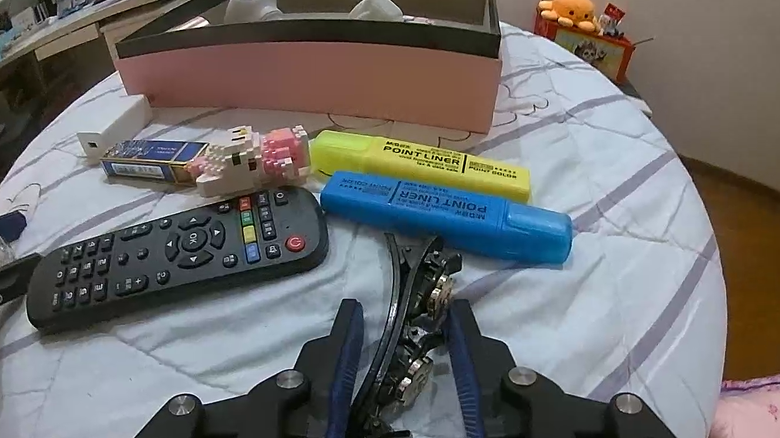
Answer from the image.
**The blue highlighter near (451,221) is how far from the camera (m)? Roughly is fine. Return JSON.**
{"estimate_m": 0.13}

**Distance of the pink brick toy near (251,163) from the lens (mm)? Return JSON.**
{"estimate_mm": 143}

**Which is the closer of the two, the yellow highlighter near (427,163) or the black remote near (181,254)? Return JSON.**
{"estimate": "black remote"}

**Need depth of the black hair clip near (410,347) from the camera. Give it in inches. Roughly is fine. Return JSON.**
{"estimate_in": 4}

